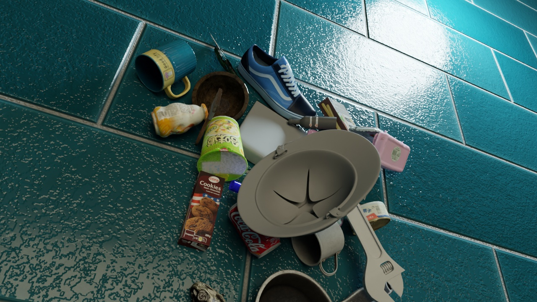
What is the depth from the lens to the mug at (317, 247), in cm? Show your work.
Opposite edges: (333, 224), (333, 275)
Actual span across the line of sight ≈ 9.9 cm
Span in the image = 275 - 224 = 51 px
Focal length ≈ 380 px
Distance = focal length · actual span / span in the image = 380 · 9.9 / 51 = 73.8 cm
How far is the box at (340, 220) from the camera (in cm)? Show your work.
Opposite edges: (312, 129), (338, 221)
Actual span across the line of sight ≈ 21.3 cm
Span in the image = √((338 - 312)² + (221 - 129)²) = 96 px
Distance = focal length · actual span / span in the image = 380 · 21.3 / 96 = 84.3 cm
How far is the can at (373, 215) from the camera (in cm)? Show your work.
Opposite edges: (369, 202), (382, 227)
Actual span across the line of sight ≈ 6.1 cm
Span in the image = √((382 - 369)² + (227 - 202)²) = 28 px
Distance = focal length · actual span / span in the image = 380 · 6.1 / 28 = 82.8 cm
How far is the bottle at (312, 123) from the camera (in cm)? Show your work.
Opposite edges: (287, 122), (336, 123)
Actual span across the line of sight ≈ 11.6 cm
Span in the image = √((336 - 287)² + (123 - 122)²) = 49 px
Distance = focal length · actual span / span in the image = 380 · 11.6 / 49 = 90.0 cm
